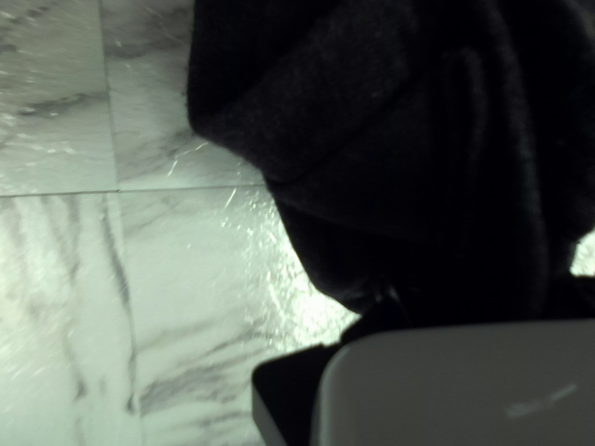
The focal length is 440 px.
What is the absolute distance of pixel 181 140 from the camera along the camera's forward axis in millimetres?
195

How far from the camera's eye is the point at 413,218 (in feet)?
0.490

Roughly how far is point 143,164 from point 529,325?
15.9 centimetres

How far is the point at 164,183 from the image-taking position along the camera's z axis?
0.655ft

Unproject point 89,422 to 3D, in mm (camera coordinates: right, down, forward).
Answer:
(-113, 109, 236)

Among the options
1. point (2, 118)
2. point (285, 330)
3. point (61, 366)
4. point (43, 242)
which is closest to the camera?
point (2, 118)

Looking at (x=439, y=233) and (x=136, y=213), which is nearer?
(x=439, y=233)

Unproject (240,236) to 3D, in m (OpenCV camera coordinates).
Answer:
(-0.029, 0.006, 0.224)

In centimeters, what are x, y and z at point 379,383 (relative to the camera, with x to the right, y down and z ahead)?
(1.3, 2.6, 7.4)

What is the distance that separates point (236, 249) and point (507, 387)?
165 millimetres

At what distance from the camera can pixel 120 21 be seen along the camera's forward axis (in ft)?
0.556

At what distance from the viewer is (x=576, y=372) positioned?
77mm

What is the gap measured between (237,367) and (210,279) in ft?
0.203

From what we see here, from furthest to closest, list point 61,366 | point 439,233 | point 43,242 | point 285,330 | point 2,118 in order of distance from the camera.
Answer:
point 285,330 > point 61,366 > point 43,242 > point 2,118 > point 439,233

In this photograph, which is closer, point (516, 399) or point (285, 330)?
point (516, 399)

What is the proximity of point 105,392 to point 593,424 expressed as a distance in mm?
228

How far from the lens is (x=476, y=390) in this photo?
73 mm

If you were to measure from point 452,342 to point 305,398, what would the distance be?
0.116 feet

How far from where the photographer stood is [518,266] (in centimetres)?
12.2

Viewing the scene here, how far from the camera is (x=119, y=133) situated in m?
0.185

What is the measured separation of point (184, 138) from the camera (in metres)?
0.196

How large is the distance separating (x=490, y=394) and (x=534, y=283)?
5.7 centimetres

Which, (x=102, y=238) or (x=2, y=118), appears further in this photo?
(x=102, y=238)
